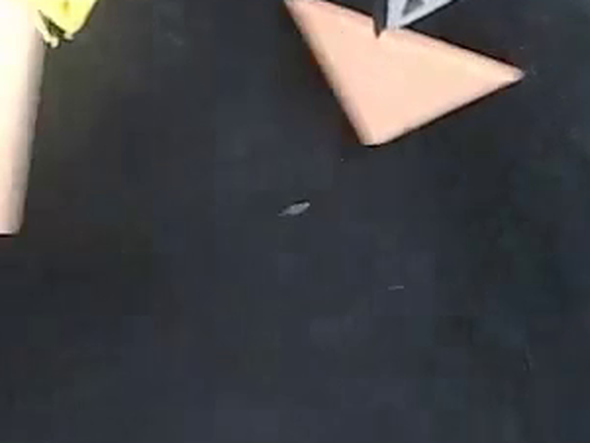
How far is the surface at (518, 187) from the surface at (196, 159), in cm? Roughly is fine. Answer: Approx. 8 cm
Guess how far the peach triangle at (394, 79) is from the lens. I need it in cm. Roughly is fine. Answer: Approx. 21 cm
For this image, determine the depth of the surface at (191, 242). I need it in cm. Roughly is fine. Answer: Approx. 21 cm
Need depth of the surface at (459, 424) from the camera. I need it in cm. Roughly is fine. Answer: Approx. 21 cm
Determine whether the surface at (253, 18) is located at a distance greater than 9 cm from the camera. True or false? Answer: True
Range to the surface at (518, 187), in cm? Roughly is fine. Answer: Approx. 21 cm
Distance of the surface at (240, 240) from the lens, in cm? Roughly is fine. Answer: Approx. 21 cm
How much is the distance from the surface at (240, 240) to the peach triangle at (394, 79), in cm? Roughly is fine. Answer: Approx. 5 cm
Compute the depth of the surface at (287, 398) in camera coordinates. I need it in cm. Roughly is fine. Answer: Approx. 21 cm
